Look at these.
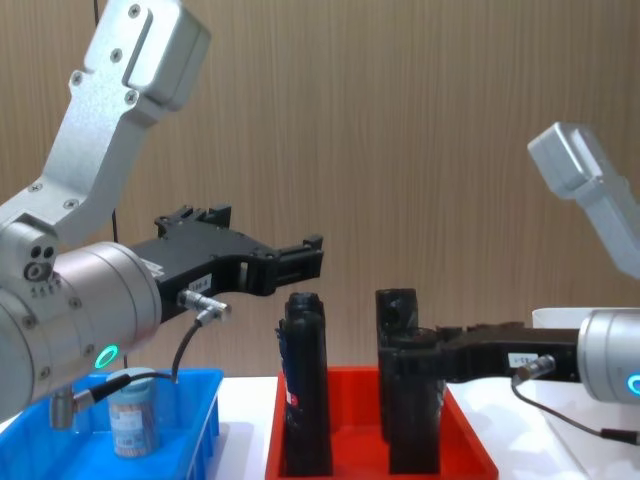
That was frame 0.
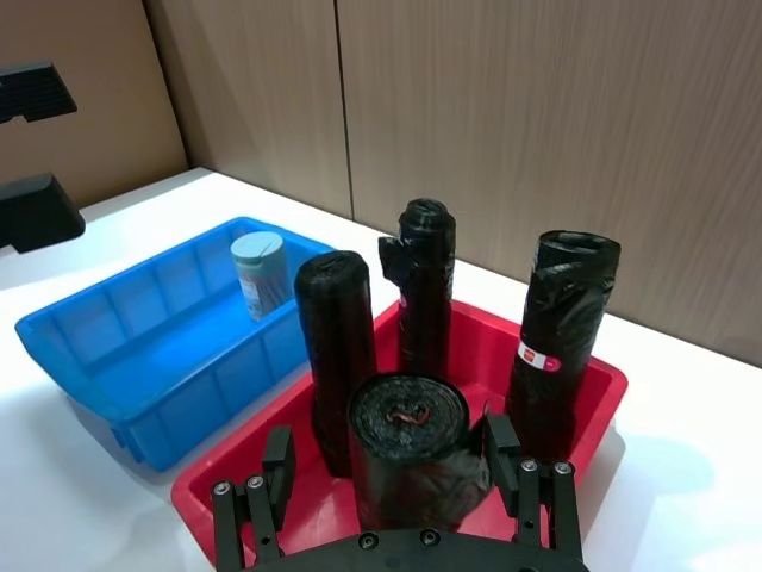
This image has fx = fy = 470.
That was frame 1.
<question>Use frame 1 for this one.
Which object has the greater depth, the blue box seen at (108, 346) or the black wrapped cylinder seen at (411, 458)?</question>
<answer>blue box</answer>
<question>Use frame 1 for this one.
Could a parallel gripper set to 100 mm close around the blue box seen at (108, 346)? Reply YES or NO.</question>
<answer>NO</answer>
